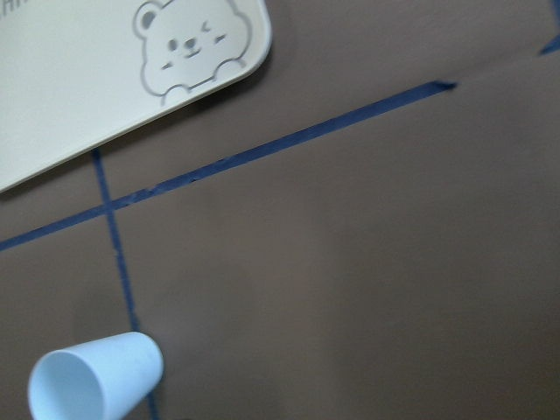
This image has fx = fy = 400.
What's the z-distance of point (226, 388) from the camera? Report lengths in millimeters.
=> The depth is 355 mm.
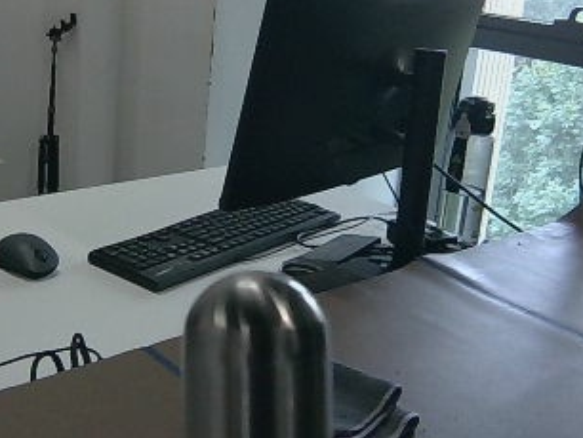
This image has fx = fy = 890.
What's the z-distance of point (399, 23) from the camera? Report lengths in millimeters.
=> The depth is 1203 mm.
